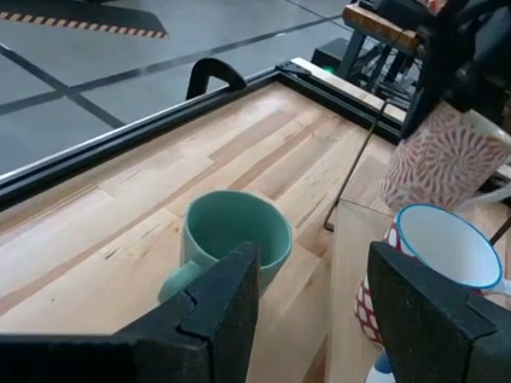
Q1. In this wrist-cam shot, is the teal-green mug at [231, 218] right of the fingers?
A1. no

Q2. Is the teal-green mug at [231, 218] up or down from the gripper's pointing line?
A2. down

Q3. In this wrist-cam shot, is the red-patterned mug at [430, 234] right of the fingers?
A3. yes

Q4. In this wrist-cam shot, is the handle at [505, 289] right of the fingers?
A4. yes

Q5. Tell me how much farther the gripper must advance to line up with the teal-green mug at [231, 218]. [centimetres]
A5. 23.0 cm

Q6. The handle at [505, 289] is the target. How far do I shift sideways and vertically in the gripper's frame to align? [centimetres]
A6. right: 15.3 cm, down: 11.0 cm

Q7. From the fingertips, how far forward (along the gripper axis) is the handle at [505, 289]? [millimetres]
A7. 149 mm

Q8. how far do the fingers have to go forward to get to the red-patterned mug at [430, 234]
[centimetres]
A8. 17.4 cm

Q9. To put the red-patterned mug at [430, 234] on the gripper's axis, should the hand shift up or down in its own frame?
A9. down

